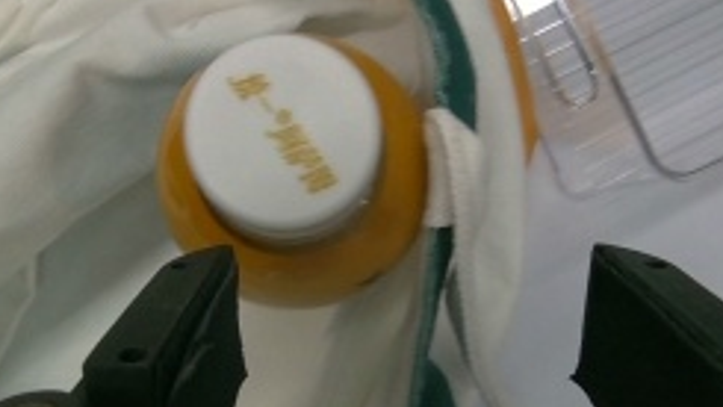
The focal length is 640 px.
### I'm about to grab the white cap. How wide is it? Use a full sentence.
A gripper closing on the white cap needs an opening of about 2.9cm.

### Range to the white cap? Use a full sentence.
From where the picture was taken, the white cap is about 9.4cm away.

